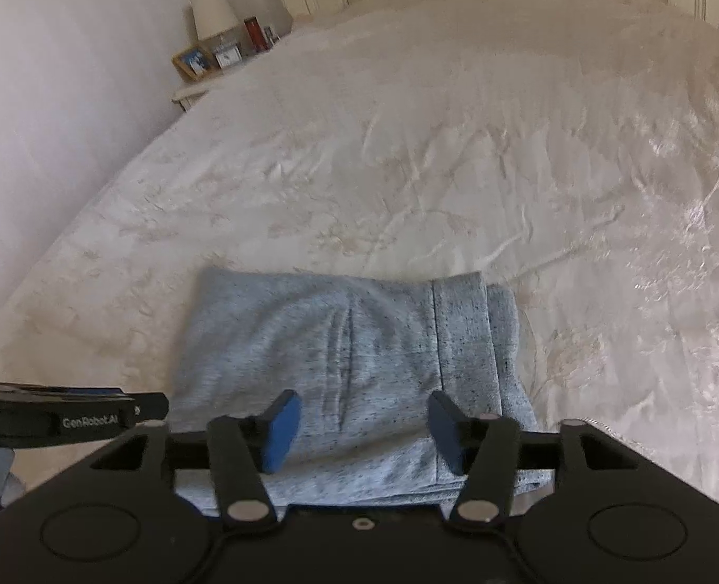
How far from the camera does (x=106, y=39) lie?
114.7 cm

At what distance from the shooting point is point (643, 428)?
0.691 feet

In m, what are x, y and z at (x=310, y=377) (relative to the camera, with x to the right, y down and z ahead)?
(-0.040, 0.069, 0.308)

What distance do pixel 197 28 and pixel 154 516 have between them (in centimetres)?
204.2

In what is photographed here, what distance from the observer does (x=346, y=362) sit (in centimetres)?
31.1

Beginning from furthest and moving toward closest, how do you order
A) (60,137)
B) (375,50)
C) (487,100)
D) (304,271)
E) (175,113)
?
1. (175,113)
2. (60,137)
3. (375,50)
4. (487,100)
5. (304,271)

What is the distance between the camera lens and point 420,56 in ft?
2.347

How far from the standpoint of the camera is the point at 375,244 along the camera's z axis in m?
0.386

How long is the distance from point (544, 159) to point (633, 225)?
138 millimetres

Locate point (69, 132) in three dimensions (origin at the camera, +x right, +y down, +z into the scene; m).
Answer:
(-1.147, -0.655, 1.136)

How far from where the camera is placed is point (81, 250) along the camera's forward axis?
23.48 inches

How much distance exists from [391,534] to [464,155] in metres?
0.461

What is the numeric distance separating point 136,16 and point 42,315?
5.150ft

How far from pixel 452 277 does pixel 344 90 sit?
516 mm

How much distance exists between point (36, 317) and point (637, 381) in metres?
0.832

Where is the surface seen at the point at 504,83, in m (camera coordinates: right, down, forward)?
(0.241, -0.352, 0.554)

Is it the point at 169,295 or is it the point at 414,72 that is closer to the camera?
the point at 169,295

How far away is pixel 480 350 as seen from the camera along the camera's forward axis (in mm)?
286

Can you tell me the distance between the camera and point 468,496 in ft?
0.197

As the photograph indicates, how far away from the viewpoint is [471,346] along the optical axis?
0.950 feet

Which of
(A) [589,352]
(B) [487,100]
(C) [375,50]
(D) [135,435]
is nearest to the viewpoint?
(D) [135,435]

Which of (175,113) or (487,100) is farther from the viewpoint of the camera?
(175,113)

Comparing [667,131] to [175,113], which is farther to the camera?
[175,113]
